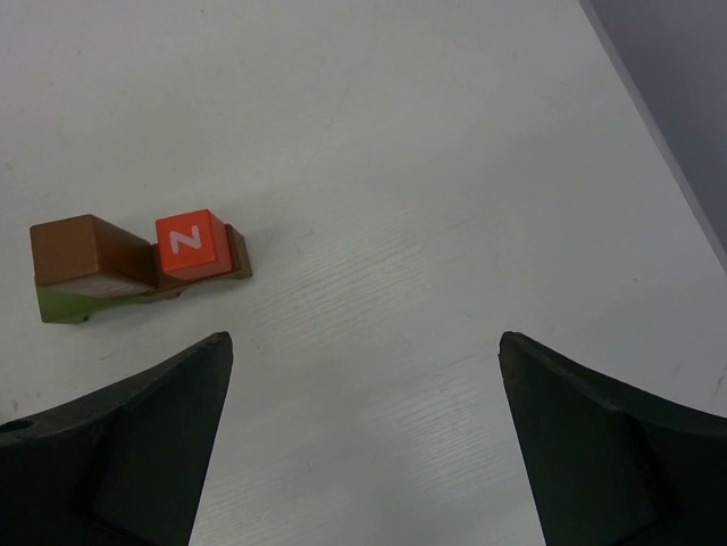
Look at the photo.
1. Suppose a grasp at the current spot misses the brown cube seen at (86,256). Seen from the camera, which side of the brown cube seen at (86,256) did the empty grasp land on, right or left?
right
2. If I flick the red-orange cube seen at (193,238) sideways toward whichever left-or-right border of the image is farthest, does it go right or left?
right
